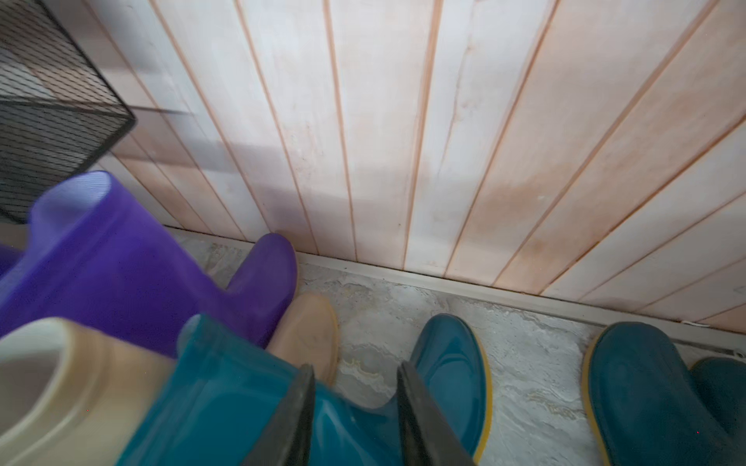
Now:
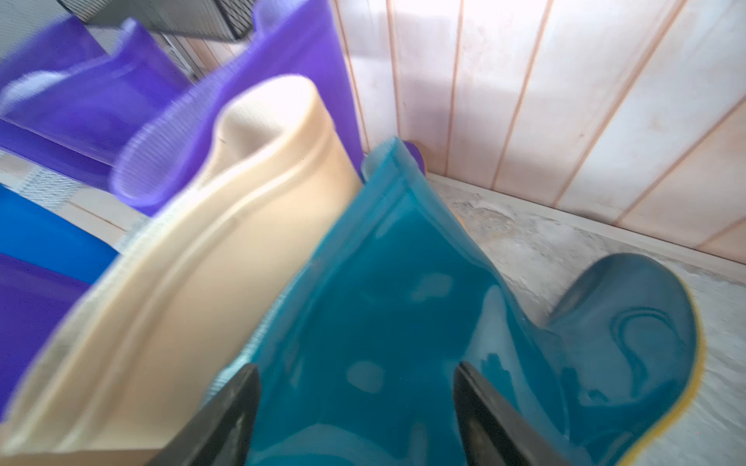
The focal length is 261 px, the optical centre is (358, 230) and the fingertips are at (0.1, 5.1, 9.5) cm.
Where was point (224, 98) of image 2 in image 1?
out of view
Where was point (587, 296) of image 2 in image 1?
[422, 356]
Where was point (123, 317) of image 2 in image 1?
out of view
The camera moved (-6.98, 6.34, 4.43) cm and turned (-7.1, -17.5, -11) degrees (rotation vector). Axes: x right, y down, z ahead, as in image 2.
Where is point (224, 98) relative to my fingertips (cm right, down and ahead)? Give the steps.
Same point in image 1: out of view, so can't triangulate
Depth ≈ 12.1 cm
Right of the camera ≈ -6.2 cm
Down from the camera ≈ -5.7 cm
Offset = (right, down, depth) - fingertips = (-6.2, -5.7, 12.1) - (0.1, 5.1, 9.5) = (-6.3, -10.8, 2.6) cm
Would the fingertips close on that exact spot? no
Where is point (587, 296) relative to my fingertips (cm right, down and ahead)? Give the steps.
Same point in image 1: (422, 356)
Lens distortion: small
Without the rotation = (422, 356) rotated by (7.1, 17.5, 11) degrees = (484, 348)
Shift in x = 484 - 587 = -103 px
Pixels from centre = 484 - 358 = 126 px
Depth = (focal length * move right - pixels from centre * move ahead) / shift = (261 * (-6.98) - 126 * 4.43) / (-103) = (-1821.78 - 558.18) / (-103) = -2379.96 / (-103) = 23.1 cm
Right of the camera ≈ 20.4 cm
Down from the camera ≈ 5.5 cm
Offset = (right, down, depth) - fingertips = (20.4, 5.5, 23.1) - (0.1, 5.1, 9.5) = (20.3, 0.4, 13.6) cm
Would the fingertips close on that exact spot? no
